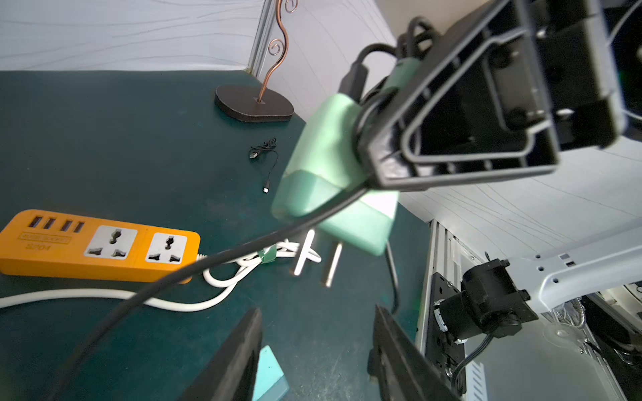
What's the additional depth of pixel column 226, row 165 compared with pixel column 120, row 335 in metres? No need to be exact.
0.20 m
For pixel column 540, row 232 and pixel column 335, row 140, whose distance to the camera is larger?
pixel column 540, row 232
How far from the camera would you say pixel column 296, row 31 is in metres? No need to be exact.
0.65 m
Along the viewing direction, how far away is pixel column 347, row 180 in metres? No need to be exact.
0.08 m
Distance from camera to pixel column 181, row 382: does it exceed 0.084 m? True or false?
true
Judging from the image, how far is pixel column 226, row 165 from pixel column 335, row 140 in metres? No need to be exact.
0.37 m
